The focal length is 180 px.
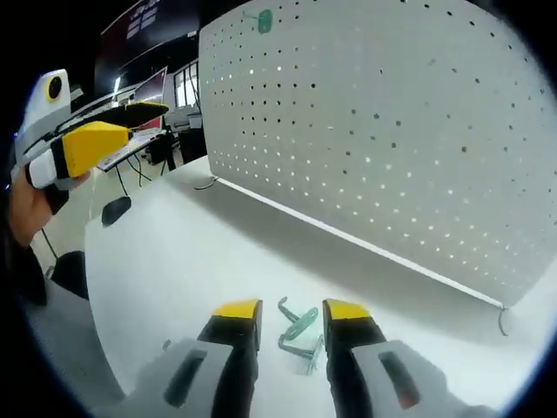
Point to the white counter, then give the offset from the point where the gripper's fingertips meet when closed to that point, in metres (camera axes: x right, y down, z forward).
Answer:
[183,262], offset (-0.163, 0.013, 0.095)

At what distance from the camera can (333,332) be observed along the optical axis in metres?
0.072

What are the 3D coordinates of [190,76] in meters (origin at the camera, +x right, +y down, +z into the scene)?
(-2.557, -3.534, 3.190)

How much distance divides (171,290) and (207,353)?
0.603 ft

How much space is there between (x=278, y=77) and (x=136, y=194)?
0.462 meters

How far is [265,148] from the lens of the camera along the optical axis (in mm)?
273

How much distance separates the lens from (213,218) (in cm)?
30.3

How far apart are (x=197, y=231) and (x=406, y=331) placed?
33.1cm

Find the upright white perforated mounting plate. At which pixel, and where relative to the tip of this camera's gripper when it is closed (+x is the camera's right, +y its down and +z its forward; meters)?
(383, 131), offset (0.087, -0.143, 0.034)

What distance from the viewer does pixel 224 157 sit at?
352 millimetres

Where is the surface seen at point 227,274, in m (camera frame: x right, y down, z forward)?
(-0.079, 0.077, 0.215)

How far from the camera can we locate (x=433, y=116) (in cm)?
11.8

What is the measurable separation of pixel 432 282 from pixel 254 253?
10.31 inches

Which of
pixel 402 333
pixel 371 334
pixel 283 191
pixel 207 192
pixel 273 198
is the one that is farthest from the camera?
pixel 207 192

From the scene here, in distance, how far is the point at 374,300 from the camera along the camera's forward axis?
185mm

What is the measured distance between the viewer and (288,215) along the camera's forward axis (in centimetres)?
31.0

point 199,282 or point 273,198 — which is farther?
point 273,198

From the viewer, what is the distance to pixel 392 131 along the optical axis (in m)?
0.156

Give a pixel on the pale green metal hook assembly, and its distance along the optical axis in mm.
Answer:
(299, 332), 155 mm

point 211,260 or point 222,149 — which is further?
point 222,149
